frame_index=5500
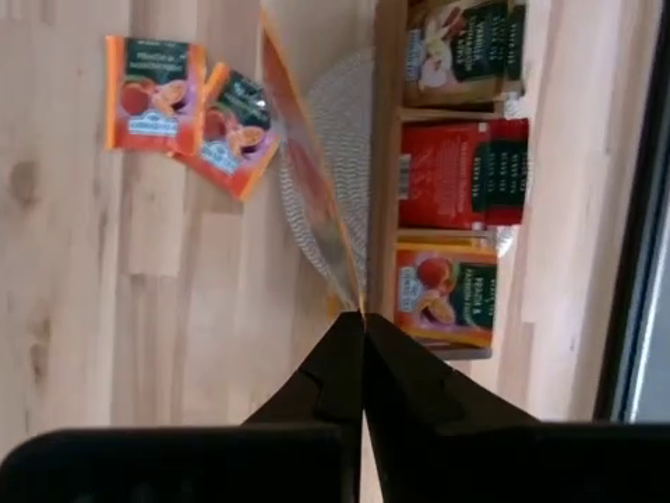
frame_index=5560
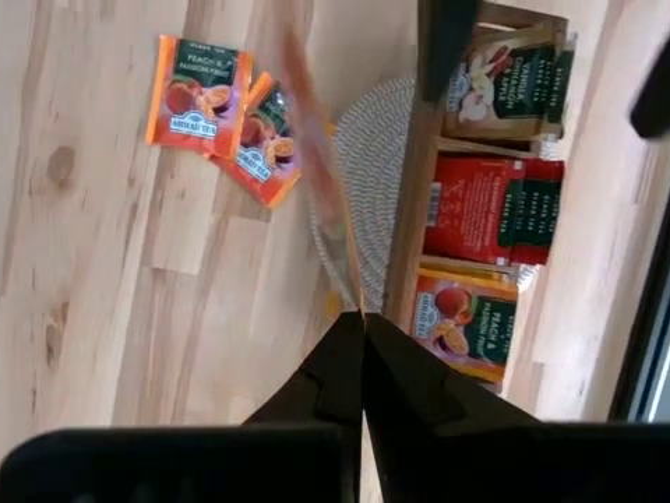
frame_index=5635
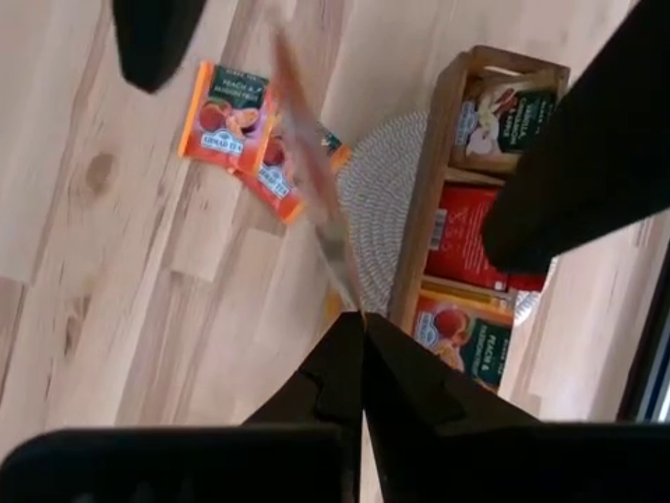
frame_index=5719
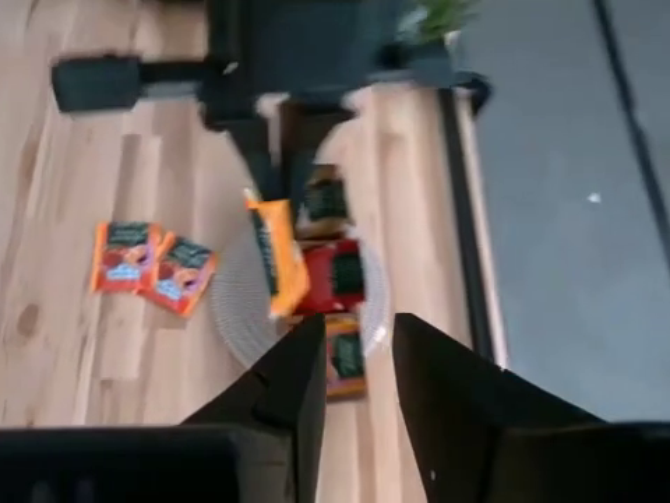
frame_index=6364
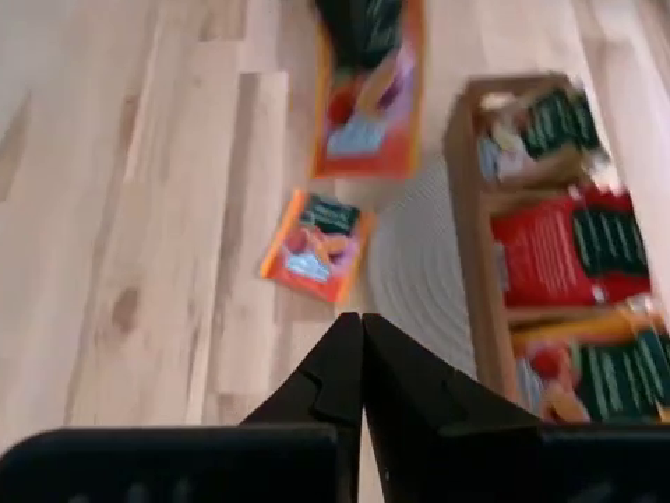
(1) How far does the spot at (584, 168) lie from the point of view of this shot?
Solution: 27.9 cm from the camera.
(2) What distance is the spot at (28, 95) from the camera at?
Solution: Roughly 40.4 cm.
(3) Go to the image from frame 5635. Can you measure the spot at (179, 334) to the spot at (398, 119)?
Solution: The distance is about 24.5 cm.
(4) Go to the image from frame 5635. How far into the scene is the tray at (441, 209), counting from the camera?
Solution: About 33.5 cm from the camera.
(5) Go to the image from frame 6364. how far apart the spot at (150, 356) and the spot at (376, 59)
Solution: Roughly 24.4 cm in a straight line.
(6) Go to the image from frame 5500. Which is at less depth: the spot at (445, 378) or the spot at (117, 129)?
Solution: Should be the spot at (445, 378).
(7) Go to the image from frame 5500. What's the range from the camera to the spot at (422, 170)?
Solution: About 30.2 cm.
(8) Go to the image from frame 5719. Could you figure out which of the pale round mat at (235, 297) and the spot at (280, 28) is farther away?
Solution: The pale round mat at (235, 297) is the more distant one.
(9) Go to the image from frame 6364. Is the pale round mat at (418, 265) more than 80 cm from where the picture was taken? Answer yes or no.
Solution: no
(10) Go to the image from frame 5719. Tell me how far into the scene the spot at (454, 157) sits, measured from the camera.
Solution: Roughly 59.9 cm.
